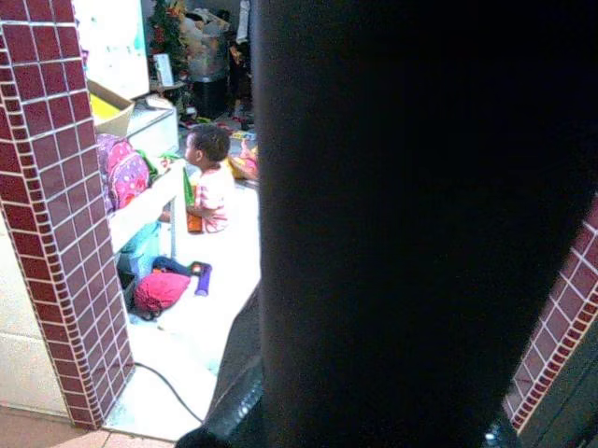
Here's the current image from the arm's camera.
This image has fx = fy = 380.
Prompt: Along the viewing direction, how far away is the spot at x=377, y=221?
Response: The camera is 6.0 cm from the spot at x=377, y=221.

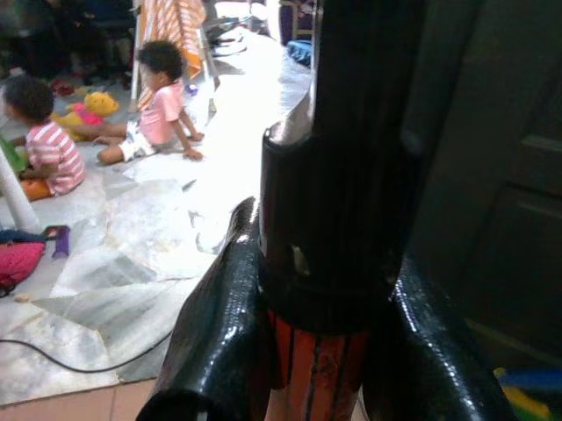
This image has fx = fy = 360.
Prompt: Along the viewing direction, how far away is the spot at x=103, y=309?
Response: The camera is 100.8 cm from the spot at x=103, y=309.

